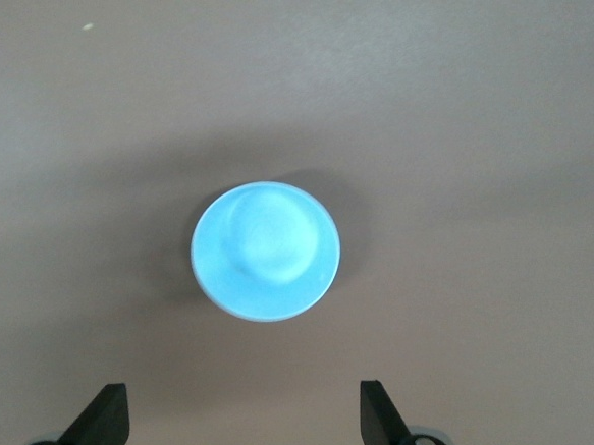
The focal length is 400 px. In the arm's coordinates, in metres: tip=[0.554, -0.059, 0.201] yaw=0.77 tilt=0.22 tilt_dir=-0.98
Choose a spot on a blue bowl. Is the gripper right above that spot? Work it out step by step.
Blue bowl: pixel (264, 243)
Where the gripper would land: (265, 237)
Offset right in the image ≈ -0.001 m
Offset up in the image ≈ -0.006 m
Image right, in the arm's axes = (cos(yaw), sin(yaw)) = (cos(0.77), sin(0.77)) = (0.718, 0.696)
Image up, in the arm's axes = (-sin(yaw), cos(yaw)) = (-0.696, 0.718)
Move = offset right · image right + offset up · image up = -0.001 · (0.718, 0.696) + (-0.006) · (-0.696, 0.718) = (0.003, -0.005) m
Goal = tip + move = (0.554, -0.059) + (0.003, -0.005) = (0.557, -0.064) m
Length of the move = √(0.003² + (-0.005)²) = 0.006 m
Lined up (within 0.02 m)? 0.006 < 0.02, so yes
